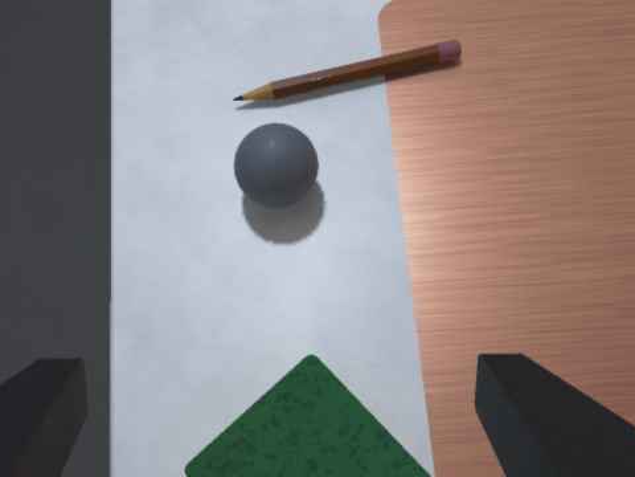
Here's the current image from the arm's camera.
In the real scene, point (463, 427) and the ball @ (275, 166) are separated by 5.8in, point to point.
Straight-line distance, point (289, 137) to the pencil @ (356, 72): 3.0in.
The image puts the ball @ (275, 166) at a depth of 13.6in.
The z-distance from the camera to the pencil @ (356, 72) is 15.9in.
From the lens, point (603, 194) is about 14.9in away.
In this image, the depth of point (27, 5) is roughly 59.9in.
